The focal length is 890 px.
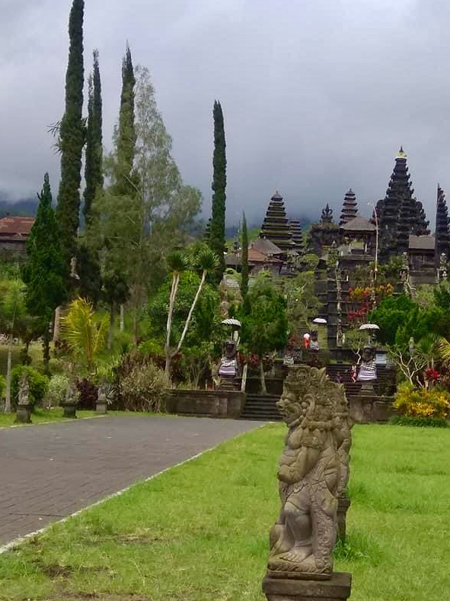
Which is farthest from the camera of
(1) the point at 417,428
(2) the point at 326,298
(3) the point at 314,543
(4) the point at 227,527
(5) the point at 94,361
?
(2) the point at 326,298

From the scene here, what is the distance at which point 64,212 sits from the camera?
39052mm

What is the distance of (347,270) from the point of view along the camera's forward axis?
58.6 m

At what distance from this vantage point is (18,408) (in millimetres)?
21238

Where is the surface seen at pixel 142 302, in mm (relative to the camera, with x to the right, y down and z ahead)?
(-3864, 90, 41861)

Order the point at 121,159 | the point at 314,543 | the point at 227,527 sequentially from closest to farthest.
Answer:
1. the point at 314,543
2. the point at 227,527
3. the point at 121,159

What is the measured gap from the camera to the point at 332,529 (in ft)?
13.4

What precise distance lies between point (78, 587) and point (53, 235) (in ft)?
100.0

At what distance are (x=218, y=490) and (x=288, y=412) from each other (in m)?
5.61

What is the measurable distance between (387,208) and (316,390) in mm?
77344

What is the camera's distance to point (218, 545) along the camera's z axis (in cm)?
678

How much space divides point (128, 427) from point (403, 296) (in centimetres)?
2516

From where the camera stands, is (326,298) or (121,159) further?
(326,298)

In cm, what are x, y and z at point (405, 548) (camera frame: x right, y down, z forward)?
(143, 196, 699)

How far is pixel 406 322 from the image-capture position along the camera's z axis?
32.1 metres

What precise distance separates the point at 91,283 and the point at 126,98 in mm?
9564

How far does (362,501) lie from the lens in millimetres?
9411

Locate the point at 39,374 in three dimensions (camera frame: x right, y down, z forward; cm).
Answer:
(-530, 210, 2538)

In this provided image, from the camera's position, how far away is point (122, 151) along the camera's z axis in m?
41.4

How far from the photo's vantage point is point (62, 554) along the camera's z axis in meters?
6.37

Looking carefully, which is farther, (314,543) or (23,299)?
(23,299)

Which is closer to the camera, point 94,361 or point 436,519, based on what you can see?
point 436,519

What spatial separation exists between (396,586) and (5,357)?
32409mm
